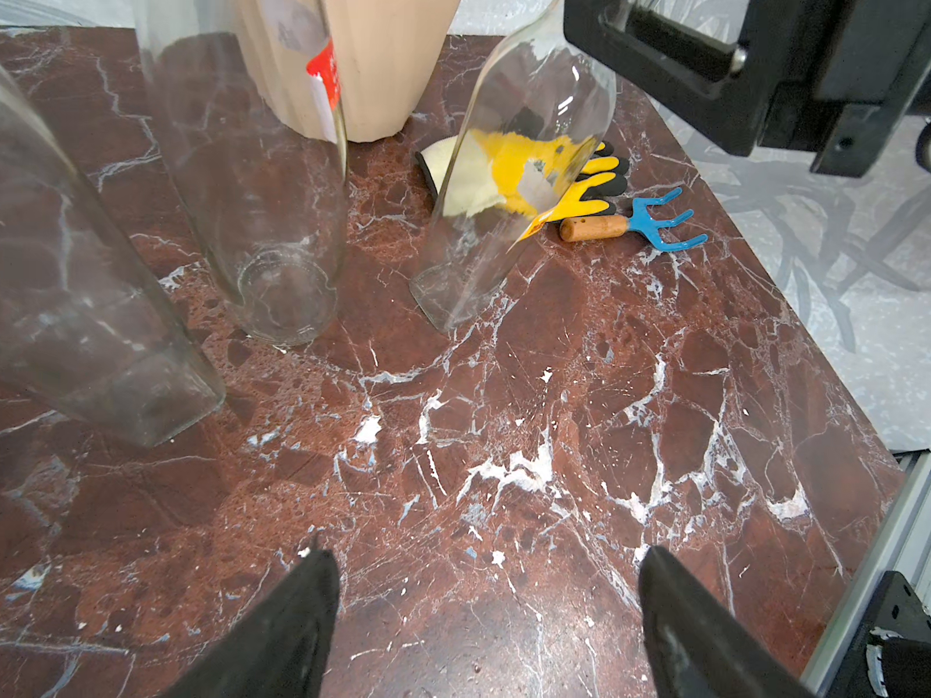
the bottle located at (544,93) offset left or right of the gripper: 25 mm to the right.
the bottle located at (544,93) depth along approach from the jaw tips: 137 mm.
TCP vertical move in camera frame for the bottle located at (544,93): Up.
